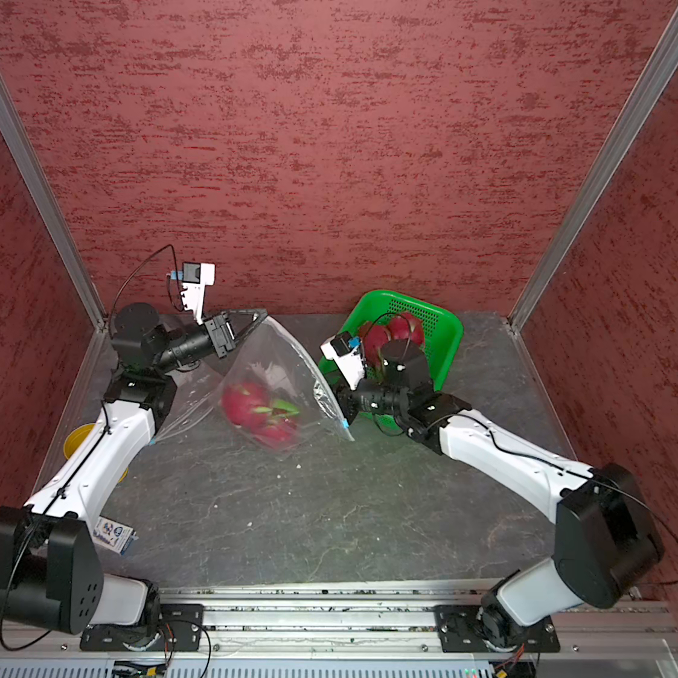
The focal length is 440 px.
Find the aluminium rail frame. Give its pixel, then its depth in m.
(378, 635), 0.754 m
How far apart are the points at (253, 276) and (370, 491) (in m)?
0.610
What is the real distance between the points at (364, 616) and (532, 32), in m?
1.051
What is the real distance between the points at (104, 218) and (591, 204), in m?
1.108
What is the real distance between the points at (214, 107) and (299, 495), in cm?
78.5
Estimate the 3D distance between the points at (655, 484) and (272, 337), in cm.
75.4
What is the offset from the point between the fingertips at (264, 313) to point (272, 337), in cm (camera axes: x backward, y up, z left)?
-2.3, -3.8, -1.2
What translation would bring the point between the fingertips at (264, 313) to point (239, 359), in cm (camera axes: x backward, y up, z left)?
-7.3, -7.4, 4.9
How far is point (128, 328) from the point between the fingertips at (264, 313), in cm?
21.4
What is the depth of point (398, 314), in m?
1.146
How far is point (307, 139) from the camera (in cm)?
87.6
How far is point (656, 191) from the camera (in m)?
0.805
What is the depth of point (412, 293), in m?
1.192
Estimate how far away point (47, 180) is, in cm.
95.4
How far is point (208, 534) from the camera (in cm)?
85.6
